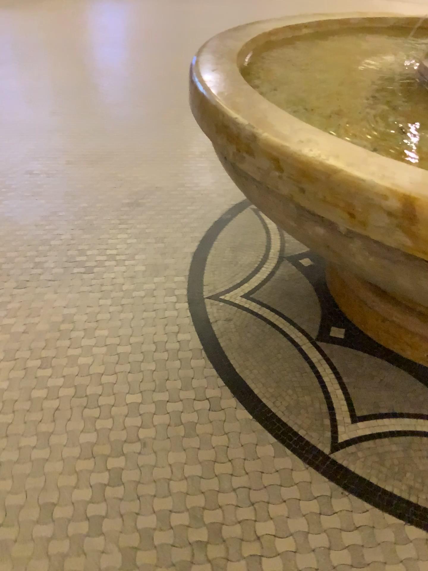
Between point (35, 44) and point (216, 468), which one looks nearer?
point (216, 468)

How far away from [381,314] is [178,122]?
6.86ft

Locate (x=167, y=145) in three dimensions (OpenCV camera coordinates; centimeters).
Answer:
(-28, -81, 284)

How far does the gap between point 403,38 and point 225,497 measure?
1.96 meters

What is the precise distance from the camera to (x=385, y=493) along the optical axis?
119 centimetres

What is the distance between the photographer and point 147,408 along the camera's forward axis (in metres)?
1.36

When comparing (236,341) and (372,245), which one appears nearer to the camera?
(372,245)

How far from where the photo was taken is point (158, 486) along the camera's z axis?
3.88 ft

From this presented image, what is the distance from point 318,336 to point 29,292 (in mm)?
1060

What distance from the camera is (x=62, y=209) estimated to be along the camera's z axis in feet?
7.25

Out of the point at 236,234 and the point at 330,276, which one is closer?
the point at 330,276

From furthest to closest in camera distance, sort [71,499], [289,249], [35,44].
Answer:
[35,44] > [289,249] > [71,499]

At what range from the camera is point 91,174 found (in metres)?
2.51

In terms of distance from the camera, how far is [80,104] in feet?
10.9

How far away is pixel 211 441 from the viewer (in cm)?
128

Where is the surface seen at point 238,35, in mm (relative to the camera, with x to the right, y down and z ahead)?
(86, -821, 1588)

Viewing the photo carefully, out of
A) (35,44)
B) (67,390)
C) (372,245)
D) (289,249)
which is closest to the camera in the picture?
(372,245)

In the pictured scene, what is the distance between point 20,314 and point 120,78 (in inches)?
110

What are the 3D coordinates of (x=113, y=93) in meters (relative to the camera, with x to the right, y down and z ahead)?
(-0.75, -1.40, 3.54)

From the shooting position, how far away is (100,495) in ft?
3.80

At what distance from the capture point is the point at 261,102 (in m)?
1.09

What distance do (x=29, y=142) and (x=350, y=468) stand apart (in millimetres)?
2495

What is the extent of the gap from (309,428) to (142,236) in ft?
3.65
